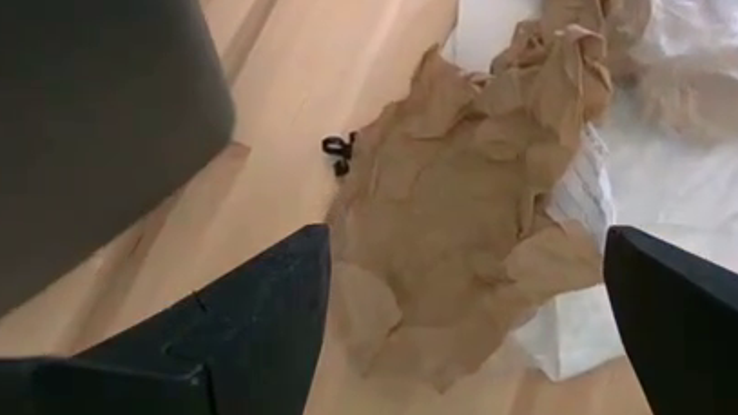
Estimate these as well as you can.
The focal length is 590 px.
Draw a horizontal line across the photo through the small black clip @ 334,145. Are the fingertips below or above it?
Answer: Below.
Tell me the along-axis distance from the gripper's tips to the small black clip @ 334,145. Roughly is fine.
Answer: 21 cm.
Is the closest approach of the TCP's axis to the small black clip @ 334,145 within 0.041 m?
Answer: No.
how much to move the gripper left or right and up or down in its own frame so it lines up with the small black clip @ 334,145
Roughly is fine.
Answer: 5 cm to the left, 5 cm down.
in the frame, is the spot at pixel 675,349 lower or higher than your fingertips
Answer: Lower.
